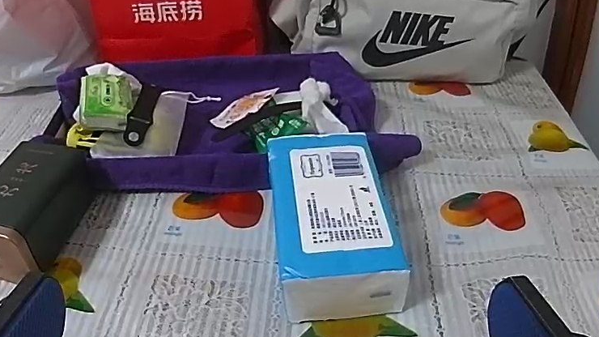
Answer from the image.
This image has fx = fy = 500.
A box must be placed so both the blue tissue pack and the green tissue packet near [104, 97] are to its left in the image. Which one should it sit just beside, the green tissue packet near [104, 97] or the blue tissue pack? the blue tissue pack
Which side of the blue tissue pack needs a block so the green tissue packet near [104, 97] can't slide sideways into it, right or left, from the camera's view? left
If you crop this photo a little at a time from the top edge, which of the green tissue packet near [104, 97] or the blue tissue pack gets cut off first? the green tissue packet
